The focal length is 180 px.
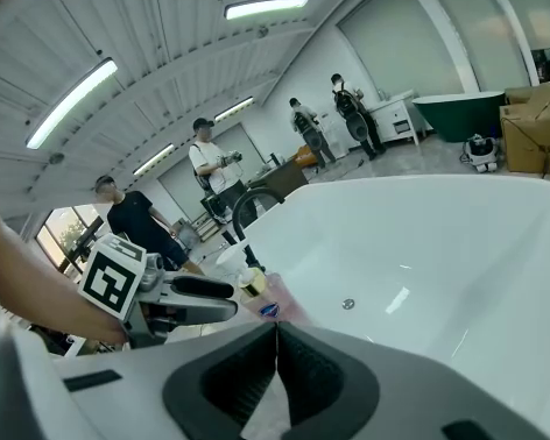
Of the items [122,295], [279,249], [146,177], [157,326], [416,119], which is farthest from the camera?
[146,177]

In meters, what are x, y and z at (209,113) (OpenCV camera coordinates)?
(-1.613, -2.642, 3.942)

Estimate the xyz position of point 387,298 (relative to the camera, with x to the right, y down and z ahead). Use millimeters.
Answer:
(544, 371, 706)

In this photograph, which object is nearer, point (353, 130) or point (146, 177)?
point (353, 130)

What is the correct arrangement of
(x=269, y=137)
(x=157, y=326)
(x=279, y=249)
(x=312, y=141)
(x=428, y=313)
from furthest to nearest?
(x=269, y=137) → (x=312, y=141) → (x=279, y=249) → (x=428, y=313) → (x=157, y=326)

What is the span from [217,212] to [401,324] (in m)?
4.731

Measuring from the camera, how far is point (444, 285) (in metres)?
0.540

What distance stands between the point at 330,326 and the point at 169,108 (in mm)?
4237

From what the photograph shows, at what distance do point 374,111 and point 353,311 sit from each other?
129.05 inches

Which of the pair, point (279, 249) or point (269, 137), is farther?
point (269, 137)

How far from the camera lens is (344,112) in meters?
2.649

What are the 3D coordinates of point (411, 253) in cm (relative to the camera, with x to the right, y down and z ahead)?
(65.6, 14.6, 70.1)

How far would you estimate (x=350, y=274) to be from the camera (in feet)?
3.178

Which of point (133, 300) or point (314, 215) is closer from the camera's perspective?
point (133, 300)

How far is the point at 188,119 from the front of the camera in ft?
12.088

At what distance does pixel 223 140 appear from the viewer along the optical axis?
465.3 cm

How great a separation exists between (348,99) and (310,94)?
161.8cm

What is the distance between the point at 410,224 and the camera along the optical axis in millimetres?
663

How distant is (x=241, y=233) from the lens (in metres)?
0.610

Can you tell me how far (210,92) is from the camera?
133.68 inches

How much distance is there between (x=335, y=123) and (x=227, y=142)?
2820 mm

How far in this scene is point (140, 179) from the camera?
438.1cm

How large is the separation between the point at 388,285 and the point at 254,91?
523.0 cm
